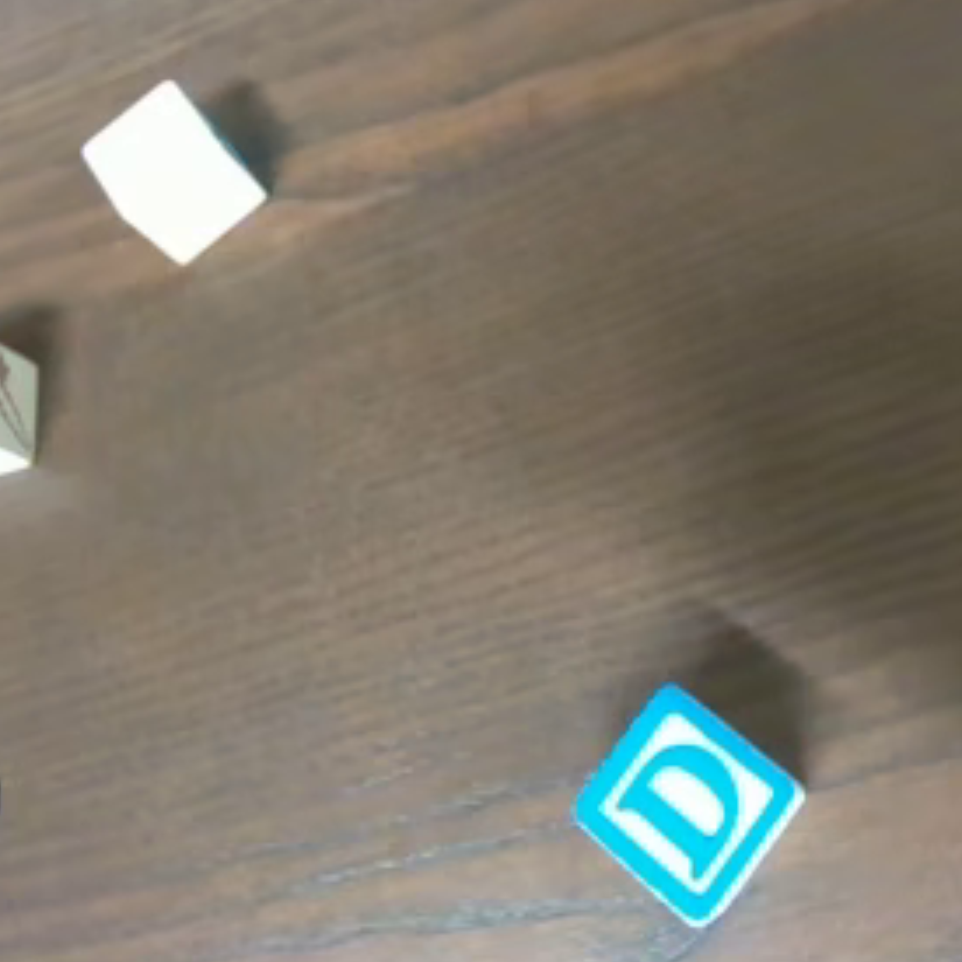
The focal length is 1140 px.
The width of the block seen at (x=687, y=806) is three centimetres.
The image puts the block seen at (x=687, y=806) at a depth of twenty centimetres.
